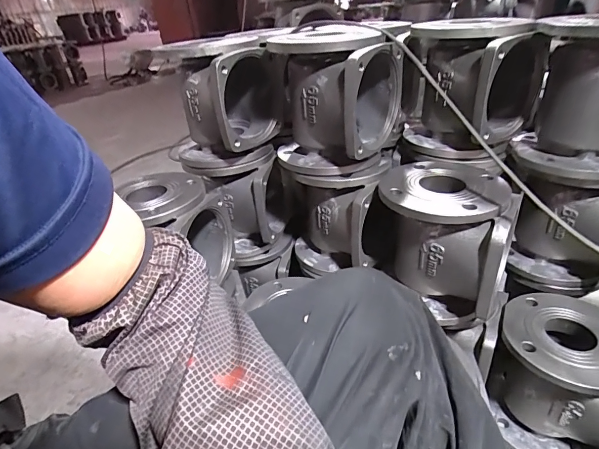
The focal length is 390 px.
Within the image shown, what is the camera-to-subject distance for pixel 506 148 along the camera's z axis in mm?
640

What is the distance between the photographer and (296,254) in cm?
77.0

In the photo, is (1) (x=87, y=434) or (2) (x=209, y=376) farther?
(1) (x=87, y=434)

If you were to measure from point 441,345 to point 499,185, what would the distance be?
0.980 feet

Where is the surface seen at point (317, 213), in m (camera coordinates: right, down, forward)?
(0.033, -0.019, 0.695)

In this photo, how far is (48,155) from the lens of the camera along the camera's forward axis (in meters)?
0.19

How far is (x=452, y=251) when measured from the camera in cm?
54.3

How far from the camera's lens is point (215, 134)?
0.67m

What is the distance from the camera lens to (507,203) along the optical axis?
20.25 inches

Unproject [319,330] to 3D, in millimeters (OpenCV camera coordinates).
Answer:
(15, 81, 295)

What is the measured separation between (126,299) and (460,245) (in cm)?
43.8

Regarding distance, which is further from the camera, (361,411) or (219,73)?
(219,73)

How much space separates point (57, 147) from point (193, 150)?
0.53 m

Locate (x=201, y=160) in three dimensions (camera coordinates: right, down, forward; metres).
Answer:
(-0.174, -0.114, 0.688)

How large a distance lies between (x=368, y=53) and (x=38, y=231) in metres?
0.46

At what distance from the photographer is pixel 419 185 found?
0.57 meters

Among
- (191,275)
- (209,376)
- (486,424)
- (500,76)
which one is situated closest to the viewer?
(209,376)

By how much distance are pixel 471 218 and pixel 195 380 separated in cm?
40.5

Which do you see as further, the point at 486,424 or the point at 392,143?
the point at 392,143

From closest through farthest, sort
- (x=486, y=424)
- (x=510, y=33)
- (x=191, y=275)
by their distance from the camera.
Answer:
(x=191, y=275), (x=486, y=424), (x=510, y=33)

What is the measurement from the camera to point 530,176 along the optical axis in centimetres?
59.4

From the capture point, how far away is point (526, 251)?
26.83 inches

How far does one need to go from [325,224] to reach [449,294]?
9.15 inches
